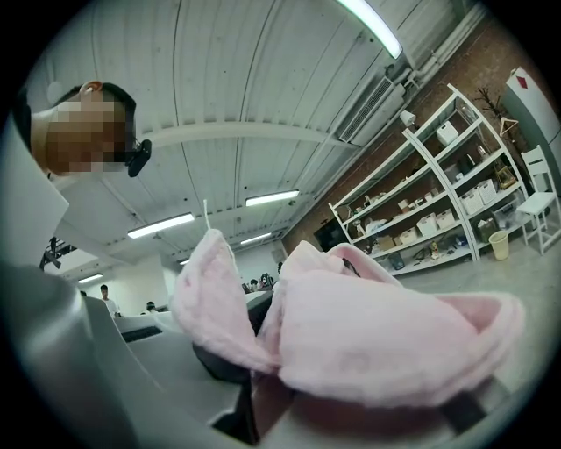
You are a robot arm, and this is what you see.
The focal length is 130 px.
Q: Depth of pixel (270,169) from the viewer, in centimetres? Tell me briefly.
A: Along the camera's viewing axis, pixel (270,169) is 265.3 centimetres out.
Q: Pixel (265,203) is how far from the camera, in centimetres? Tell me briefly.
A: Looking through the camera, pixel (265,203) is about 372.8 centimetres away.
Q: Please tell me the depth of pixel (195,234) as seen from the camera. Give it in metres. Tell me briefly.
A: The distance between the lens and pixel (195,234) is 3.646 metres.
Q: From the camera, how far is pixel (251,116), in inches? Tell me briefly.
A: The distance between the lens and pixel (251,116) is 56.9 inches.
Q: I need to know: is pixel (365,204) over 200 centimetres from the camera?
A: yes
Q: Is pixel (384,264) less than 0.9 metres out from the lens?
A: no
